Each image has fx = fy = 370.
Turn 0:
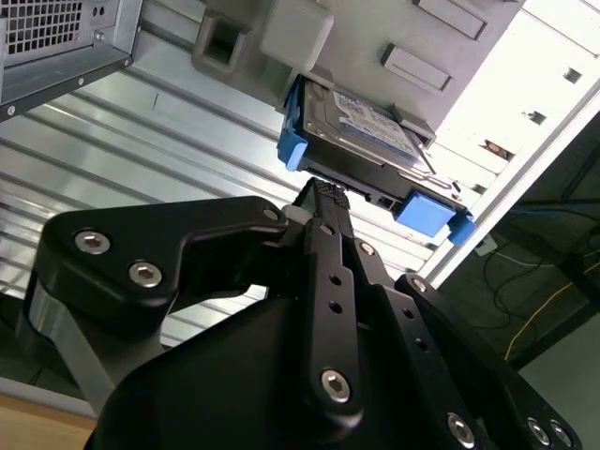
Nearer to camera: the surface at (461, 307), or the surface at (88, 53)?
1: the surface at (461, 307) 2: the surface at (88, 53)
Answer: 2
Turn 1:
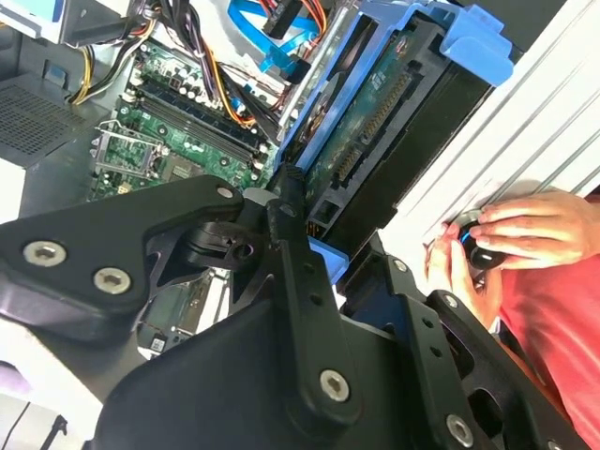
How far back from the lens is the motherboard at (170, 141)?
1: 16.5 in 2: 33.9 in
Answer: 1
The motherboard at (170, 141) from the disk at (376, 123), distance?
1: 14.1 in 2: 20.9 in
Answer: 1
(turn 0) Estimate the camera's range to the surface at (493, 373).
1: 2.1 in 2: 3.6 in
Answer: 2
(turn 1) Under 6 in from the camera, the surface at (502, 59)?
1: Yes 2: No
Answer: 1
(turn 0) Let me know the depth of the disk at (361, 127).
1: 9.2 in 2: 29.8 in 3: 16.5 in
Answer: 1
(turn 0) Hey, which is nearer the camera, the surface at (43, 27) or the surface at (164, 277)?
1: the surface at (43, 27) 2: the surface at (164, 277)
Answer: 2
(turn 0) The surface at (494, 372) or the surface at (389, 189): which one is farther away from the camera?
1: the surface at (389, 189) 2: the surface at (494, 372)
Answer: 1
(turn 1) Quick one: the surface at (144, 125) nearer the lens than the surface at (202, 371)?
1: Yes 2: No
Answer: 2
